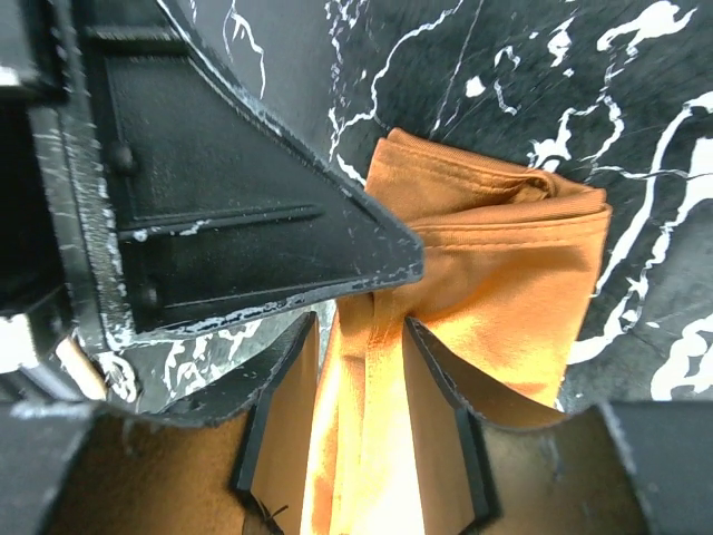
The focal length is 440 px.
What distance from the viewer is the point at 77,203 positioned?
0.266 ft

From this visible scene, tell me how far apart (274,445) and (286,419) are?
0.041 feet

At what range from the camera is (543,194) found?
0.469 ft

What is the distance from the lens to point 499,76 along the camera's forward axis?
154 millimetres

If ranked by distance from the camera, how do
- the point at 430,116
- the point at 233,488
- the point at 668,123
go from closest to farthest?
1. the point at 233,488
2. the point at 668,123
3. the point at 430,116

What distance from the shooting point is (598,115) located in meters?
0.143

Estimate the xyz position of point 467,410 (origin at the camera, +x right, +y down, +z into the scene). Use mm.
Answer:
(18, 23, 73)

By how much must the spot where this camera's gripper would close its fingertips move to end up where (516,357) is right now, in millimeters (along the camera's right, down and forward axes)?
(56, 10, 2)

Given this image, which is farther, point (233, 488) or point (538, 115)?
point (538, 115)

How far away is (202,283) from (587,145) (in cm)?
12.9

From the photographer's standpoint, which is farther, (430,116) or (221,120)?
(430,116)

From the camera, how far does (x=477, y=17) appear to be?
0.508 feet

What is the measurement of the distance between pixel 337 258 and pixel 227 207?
0.102ft

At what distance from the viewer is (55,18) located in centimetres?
7.5

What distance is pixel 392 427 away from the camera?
0.176 m

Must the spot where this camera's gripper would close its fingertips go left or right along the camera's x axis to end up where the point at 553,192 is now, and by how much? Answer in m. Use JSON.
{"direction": "right", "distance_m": 0.065}

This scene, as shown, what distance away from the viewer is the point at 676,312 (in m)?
0.141

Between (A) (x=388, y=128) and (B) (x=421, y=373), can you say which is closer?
(B) (x=421, y=373)

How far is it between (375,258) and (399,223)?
12mm

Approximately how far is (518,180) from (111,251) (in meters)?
0.118

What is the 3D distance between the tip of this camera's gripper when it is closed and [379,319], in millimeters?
12

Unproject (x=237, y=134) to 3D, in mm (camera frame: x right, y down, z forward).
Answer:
(-29, -32, 101)

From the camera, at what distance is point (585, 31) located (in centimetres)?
14.1

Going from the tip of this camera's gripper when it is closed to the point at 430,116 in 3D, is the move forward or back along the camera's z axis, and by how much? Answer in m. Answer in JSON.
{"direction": "forward", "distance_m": 0.019}

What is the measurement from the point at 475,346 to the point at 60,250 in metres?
0.124

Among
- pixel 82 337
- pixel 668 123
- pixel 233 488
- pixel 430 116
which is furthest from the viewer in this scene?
pixel 430 116

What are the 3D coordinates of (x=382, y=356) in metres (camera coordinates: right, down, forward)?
(0.008, 0.032, 0.165)
